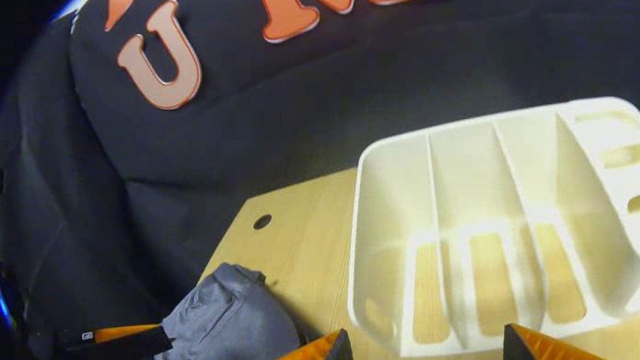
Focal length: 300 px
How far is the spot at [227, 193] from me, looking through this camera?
803 millimetres.
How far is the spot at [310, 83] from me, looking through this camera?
528 millimetres.
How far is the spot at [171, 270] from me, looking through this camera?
765 millimetres.
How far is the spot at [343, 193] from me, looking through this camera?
612 millimetres.
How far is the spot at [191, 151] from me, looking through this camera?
719 millimetres.
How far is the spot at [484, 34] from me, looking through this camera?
365 millimetres.
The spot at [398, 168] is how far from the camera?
347 millimetres.
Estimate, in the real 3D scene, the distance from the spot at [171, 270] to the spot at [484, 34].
972 millimetres.
